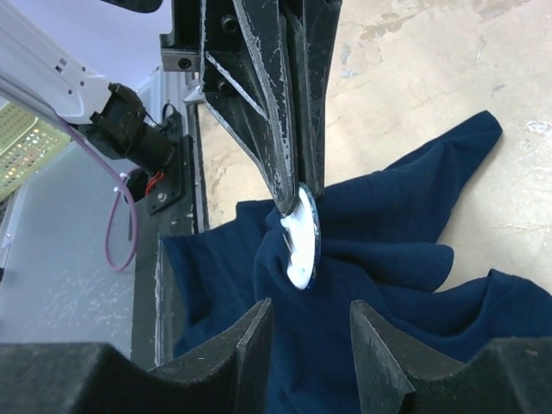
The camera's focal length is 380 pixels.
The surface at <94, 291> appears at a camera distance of 59.0 centimeters.
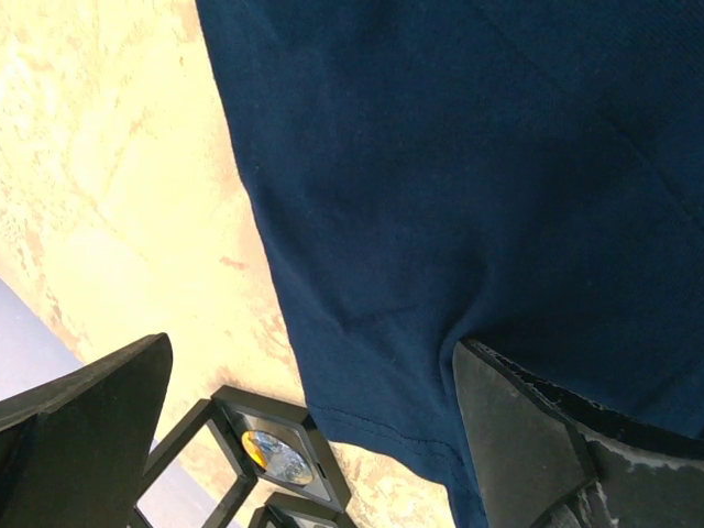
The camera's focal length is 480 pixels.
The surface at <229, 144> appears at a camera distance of 15.9 centimeters.
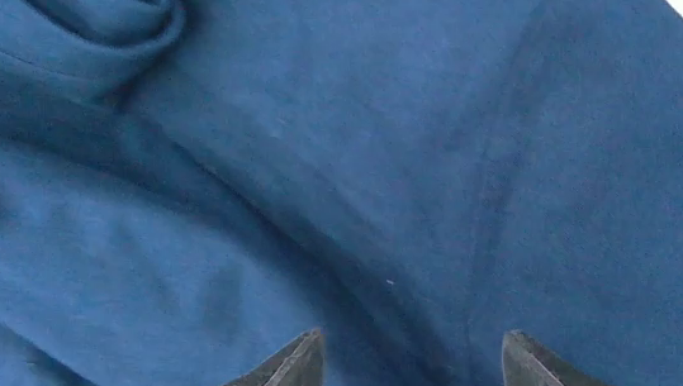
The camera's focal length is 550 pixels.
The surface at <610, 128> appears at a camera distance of 14.3 centimeters.
